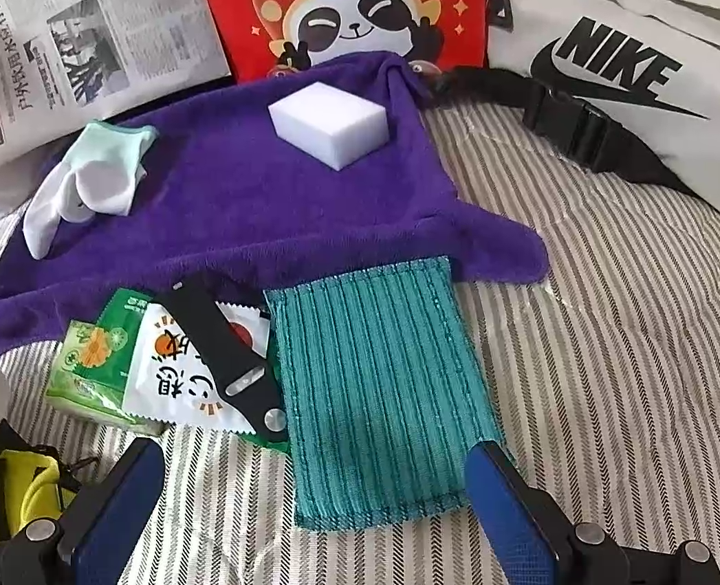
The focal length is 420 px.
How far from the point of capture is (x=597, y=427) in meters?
0.169

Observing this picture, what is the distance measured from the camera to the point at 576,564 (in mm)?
62

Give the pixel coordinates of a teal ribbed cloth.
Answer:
(375, 392)

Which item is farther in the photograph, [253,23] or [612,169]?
[253,23]

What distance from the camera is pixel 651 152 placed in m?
0.253

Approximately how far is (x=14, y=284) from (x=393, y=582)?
328mm

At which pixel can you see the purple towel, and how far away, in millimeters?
(251, 206), 277 millimeters

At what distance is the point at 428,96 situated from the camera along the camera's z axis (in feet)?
1.067

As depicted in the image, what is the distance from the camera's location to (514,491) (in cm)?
8.5

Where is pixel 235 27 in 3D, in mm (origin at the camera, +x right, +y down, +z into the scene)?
(-100, -232, 303)

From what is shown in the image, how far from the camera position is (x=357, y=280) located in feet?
0.688

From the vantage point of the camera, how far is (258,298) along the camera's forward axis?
22.5 centimetres

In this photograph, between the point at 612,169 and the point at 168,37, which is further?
the point at 168,37

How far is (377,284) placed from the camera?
0.676 feet

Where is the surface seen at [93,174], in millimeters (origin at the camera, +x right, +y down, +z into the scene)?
(-201, -95, 269)

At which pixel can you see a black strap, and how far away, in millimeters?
[225, 343], 193 millimeters

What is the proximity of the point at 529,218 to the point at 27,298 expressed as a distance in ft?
1.081

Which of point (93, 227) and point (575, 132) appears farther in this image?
point (93, 227)

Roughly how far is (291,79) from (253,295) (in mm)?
212

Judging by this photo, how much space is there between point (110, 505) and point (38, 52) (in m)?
0.429
